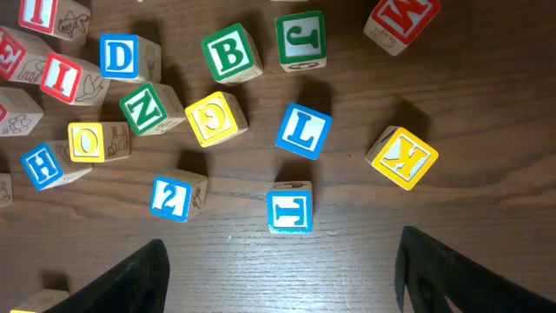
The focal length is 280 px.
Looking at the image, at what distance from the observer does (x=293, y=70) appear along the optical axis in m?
0.204

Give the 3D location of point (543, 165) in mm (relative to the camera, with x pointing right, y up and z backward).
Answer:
(184, -7, -192)

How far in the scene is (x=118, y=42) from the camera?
197mm

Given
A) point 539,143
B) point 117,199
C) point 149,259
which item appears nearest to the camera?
point 149,259

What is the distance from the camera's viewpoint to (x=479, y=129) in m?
0.195

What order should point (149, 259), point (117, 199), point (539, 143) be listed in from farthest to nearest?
point (117, 199) > point (539, 143) > point (149, 259)

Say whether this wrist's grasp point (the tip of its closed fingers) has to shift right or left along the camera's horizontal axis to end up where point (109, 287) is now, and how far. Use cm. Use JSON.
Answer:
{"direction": "left", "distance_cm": 3.9}

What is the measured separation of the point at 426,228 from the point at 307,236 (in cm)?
8.9

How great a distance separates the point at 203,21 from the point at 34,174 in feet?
0.591

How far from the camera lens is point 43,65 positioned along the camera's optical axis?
0.227 meters

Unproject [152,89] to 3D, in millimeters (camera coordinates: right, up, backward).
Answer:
(-86, 46, -197)

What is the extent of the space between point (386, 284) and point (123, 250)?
226mm

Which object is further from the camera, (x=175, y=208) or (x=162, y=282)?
(x=175, y=208)

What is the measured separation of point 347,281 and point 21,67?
0.993ft

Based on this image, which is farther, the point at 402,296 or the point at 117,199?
the point at 117,199

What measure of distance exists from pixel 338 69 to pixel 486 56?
99 mm

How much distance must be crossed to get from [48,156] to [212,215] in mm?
135

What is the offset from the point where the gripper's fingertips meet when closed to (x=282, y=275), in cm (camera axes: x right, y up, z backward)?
(0.6, -6.4, -13.6)

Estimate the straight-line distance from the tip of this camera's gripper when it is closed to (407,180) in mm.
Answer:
119

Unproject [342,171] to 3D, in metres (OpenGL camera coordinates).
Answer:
(0.051, -0.013, -0.213)

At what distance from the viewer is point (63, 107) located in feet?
0.800

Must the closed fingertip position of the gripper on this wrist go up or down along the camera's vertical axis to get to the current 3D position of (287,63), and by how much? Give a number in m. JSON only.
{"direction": "up", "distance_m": 0.093}

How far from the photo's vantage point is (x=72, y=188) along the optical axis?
0.829 ft

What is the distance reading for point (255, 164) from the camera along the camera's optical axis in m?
0.223

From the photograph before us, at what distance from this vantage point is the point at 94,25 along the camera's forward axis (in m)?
0.230

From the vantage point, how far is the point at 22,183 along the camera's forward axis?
261 millimetres
